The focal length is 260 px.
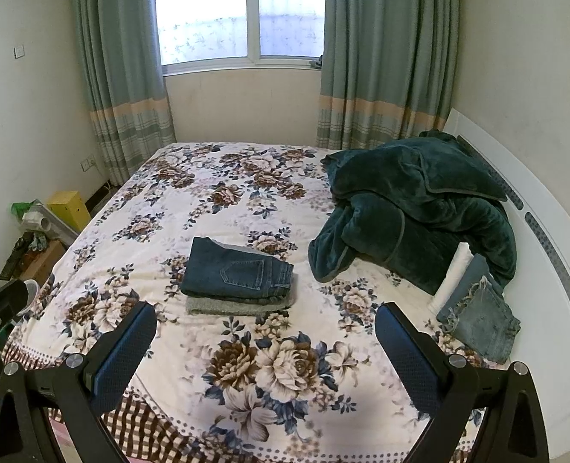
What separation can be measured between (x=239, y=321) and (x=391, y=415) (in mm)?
506

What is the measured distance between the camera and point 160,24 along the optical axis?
1302 millimetres

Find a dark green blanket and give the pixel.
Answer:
(416, 212)

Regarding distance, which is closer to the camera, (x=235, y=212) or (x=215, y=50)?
(x=235, y=212)

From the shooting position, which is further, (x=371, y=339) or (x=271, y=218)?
(x=271, y=218)

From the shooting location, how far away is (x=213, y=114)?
5.448 feet

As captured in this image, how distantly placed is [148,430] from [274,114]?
5.766ft

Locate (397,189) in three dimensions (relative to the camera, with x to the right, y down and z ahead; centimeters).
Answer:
(36.8, -13.3, 78.6)

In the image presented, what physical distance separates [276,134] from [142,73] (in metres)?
1.10

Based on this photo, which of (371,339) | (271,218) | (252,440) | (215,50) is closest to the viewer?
(252,440)

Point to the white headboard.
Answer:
(557,255)

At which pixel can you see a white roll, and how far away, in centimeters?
(452,276), 70.5 centimeters

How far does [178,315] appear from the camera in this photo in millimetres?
700

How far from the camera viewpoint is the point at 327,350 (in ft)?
2.18

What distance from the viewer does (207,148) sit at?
152.1 cm

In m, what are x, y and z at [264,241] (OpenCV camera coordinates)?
(-0.075, 0.038, 0.949)

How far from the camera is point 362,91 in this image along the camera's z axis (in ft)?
4.57

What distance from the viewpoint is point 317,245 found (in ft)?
2.95

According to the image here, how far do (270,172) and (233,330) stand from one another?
2.755ft

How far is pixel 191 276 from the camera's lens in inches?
27.22
